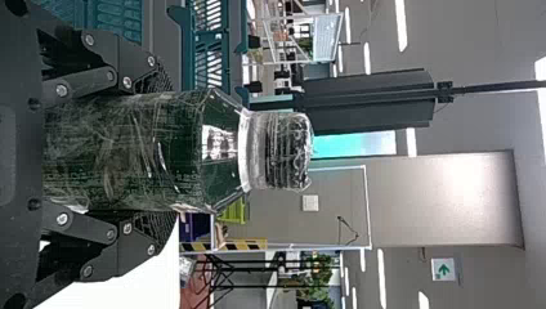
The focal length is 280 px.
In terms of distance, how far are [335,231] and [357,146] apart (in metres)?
0.692

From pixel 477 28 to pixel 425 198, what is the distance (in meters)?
1.606

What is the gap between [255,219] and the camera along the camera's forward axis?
89.54 inches

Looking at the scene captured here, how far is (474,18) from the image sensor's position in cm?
247.3

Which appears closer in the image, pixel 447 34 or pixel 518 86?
pixel 518 86

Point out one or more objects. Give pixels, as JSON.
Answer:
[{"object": "bottle", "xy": [222, 148]}]

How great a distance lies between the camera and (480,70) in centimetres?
238.2

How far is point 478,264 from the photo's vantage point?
2431 millimetres

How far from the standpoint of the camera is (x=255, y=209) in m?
2.279

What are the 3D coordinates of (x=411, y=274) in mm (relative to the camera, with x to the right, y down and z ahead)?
(1809, 1640, 3740)

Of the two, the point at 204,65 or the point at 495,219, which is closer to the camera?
the point at 204,65

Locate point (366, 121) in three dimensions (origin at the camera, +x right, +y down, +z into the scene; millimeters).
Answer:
(509, -181, 1595)

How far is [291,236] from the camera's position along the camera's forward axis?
2.220 m

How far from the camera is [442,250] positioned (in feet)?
9.813

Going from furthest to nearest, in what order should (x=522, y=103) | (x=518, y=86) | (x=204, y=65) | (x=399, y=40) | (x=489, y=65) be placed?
(x=399, y=40), (x=489, y=65), (x=522, y=103), (x=518, y=86), (x=204, y=65)

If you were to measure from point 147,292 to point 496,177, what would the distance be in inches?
94.31

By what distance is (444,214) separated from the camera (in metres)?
2.075

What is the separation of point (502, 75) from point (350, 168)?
1369mm
